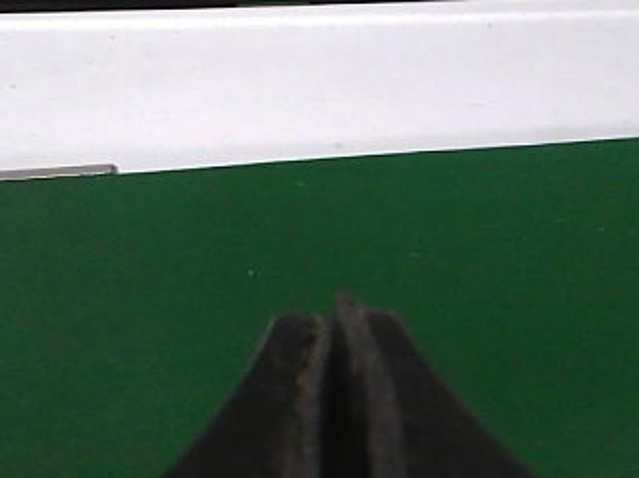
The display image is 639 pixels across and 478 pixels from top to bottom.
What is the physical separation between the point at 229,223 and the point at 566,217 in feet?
0.444

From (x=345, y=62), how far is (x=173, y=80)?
0.098 metres

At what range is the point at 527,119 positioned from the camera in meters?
0.513

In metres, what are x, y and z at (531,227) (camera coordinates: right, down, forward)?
(0.085, -0.005, 0.380)

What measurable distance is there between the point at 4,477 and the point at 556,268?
0.209 meters

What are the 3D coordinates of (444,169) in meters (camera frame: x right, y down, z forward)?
(0.052, -0.029, 0.396)

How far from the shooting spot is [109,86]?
0.513 m

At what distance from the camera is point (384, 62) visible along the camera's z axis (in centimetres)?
53.5

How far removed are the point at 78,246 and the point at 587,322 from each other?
0.193 meters

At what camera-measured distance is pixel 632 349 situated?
34.8 centimetres

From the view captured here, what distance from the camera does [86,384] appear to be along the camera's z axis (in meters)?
0.331

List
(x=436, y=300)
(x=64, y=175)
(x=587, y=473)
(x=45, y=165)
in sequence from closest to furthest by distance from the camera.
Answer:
(x=587, y=473) → (x=436, y=300) → (x=64, y=175) → (x=45, y=165)

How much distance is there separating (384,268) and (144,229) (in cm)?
9.4

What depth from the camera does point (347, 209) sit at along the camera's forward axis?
1.250ft

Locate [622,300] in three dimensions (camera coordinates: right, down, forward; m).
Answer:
(0.114, 0.023, 0.360)

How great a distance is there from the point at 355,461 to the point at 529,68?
1.510 feet

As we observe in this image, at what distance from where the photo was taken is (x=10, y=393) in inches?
12.92

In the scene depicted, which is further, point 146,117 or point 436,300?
point 146,117

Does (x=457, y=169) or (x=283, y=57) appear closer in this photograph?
(x=457, y=169)

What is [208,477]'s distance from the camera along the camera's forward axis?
80 millimetres

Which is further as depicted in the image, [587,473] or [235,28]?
[235,28]

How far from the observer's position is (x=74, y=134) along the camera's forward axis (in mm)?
490

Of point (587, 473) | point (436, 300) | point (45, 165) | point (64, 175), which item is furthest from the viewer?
point (45, 165)
